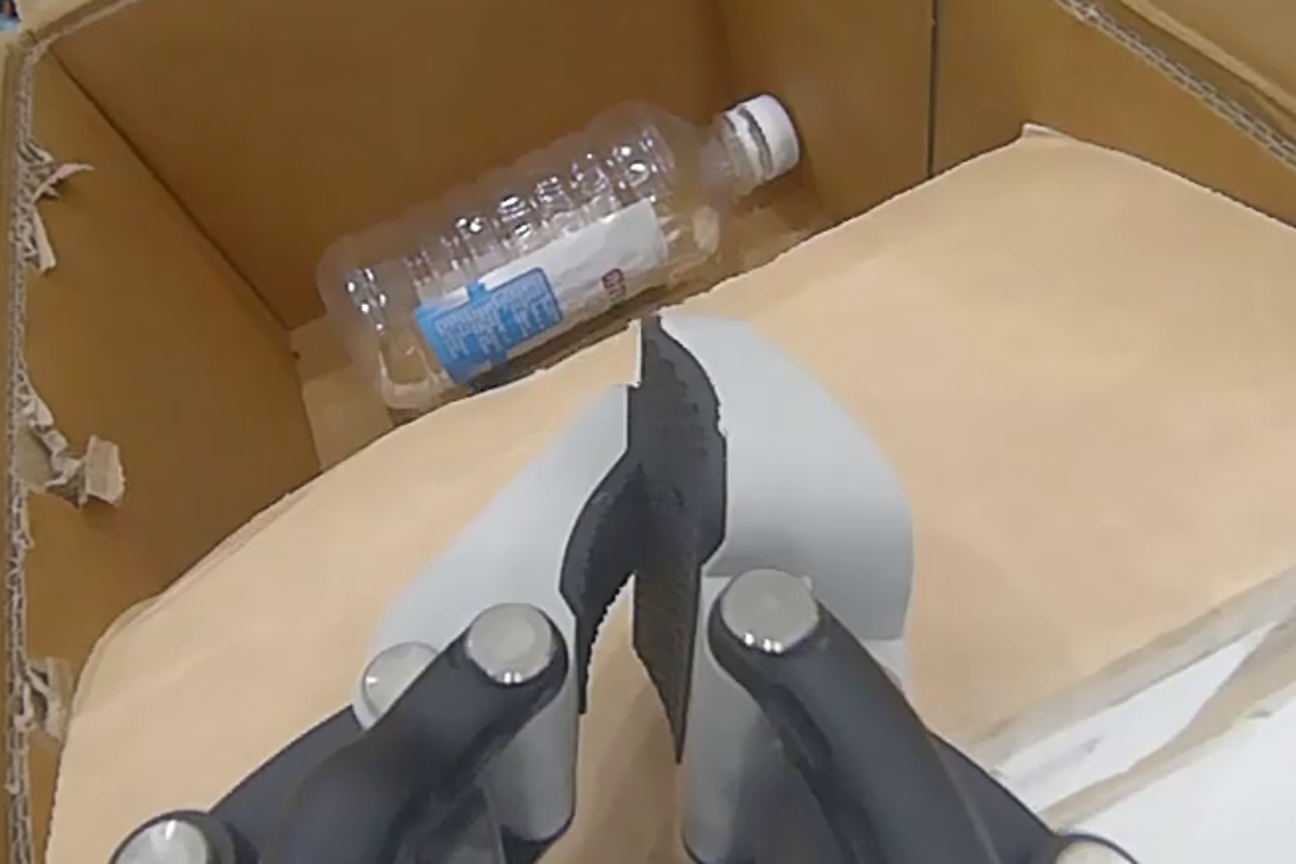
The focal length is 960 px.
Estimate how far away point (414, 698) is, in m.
0.080
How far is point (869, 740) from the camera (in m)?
0.076
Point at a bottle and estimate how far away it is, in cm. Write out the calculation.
Pixel: (604, 214)
Edge pixels: (528, 155), (605, 309)
Span in the image = √((605 − 528)² + (309 − 155)²) = 172 px
Real span ≈ 6.1 cm
Distance = focal length × real span ÷ span in the image = 960 × 6.1 ÷ 172 = 34.0 cm
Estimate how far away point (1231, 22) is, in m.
0.157
